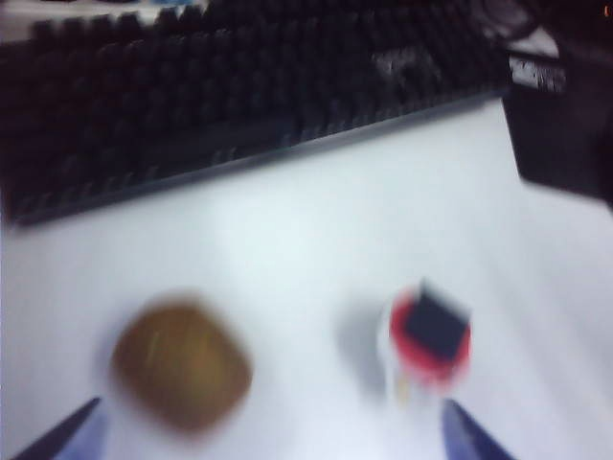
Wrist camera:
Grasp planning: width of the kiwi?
6.3 cm.

